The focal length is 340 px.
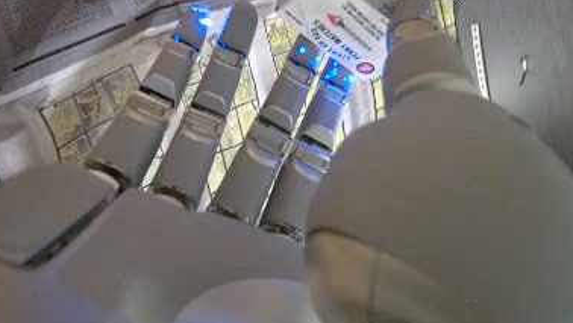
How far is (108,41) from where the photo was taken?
539 millimetres

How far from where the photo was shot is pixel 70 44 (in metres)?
0.513

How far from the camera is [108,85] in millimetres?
537

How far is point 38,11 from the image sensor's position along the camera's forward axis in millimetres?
496

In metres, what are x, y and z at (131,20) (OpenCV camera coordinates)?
(-0.275, -0.229, 0.551)

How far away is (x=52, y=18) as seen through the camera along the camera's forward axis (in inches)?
19.73

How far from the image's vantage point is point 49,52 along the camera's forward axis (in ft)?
1.642

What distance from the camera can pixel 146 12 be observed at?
562mm

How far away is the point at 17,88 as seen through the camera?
49.3 cm

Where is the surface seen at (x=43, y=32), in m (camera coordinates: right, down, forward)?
(-0.397, -0.193, 0.497)

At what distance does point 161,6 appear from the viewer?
0.573 m
